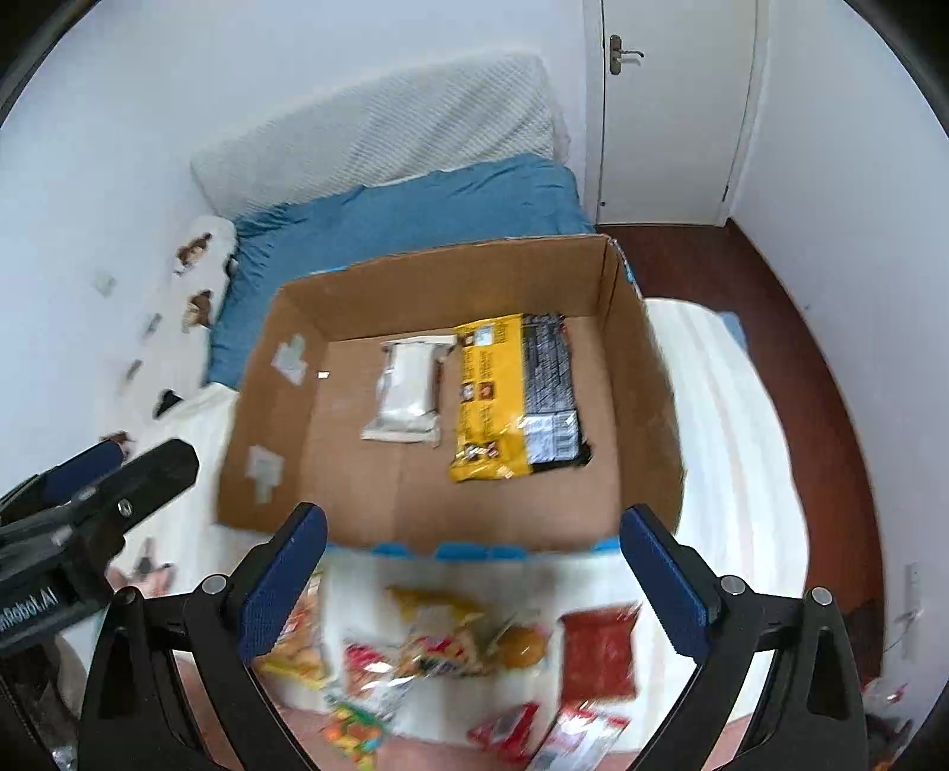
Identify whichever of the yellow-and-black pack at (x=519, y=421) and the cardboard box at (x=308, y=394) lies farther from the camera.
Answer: the cardboard box
